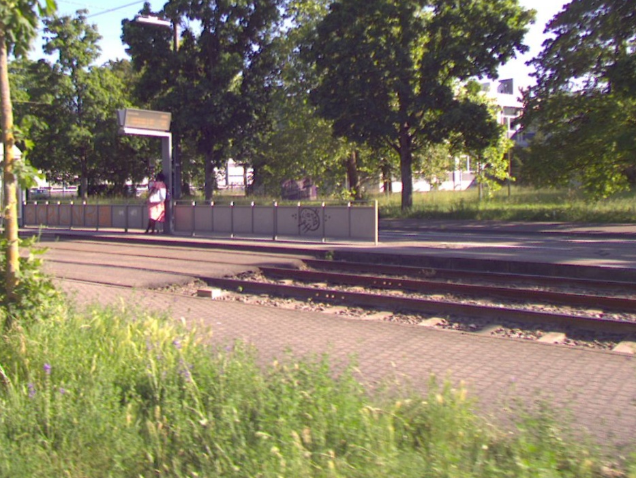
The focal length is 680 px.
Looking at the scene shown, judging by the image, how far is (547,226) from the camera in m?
23.7

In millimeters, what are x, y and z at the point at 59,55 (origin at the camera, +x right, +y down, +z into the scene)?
(-17684, -12180, 44026)

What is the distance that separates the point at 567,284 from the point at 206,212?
9965 millimetres

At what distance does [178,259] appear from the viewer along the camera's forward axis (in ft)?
44.5

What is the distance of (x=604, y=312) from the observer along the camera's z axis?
882 cm

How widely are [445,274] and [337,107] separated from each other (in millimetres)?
17090

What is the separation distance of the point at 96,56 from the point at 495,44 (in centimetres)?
2645

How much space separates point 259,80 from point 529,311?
2850 cm

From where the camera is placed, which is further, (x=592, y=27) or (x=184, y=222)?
(x=592, y=27)

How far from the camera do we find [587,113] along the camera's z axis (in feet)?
87.9

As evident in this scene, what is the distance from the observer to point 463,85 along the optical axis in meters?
32.4

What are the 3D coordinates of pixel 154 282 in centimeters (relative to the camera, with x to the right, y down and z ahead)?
(-252, 66, 1031)

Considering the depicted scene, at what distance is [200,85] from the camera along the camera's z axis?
33469 mm

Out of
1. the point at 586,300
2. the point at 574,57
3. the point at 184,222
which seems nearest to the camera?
the point at 586,300

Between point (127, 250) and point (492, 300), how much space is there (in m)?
9.09

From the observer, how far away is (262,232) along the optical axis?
677 inches

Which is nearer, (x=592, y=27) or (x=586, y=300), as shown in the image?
(x=586, y=300)

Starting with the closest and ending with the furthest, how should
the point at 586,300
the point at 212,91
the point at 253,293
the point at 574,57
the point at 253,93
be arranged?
the point at 586,300, the point at 253,293, the point at 574,57, the point at 212,91, the point at 253,93

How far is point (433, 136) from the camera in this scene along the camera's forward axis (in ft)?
92.2

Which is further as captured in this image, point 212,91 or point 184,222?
point 212,91

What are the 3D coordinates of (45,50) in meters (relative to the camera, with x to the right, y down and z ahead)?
(-17.80, -11.92, 41.86)

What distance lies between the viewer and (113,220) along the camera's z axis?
20.5 m

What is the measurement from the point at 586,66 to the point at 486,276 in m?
17.3
